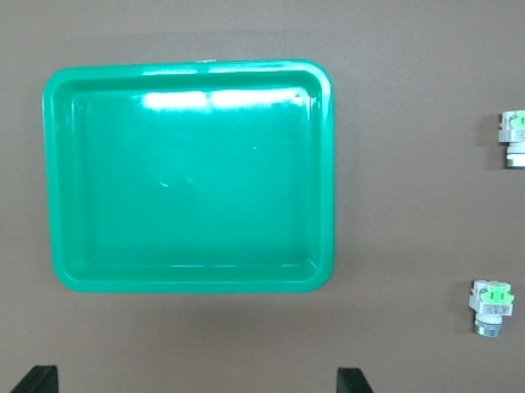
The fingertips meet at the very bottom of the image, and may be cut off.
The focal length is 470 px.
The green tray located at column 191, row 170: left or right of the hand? left
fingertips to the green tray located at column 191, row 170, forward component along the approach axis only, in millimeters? 406mm
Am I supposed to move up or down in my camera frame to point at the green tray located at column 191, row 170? up
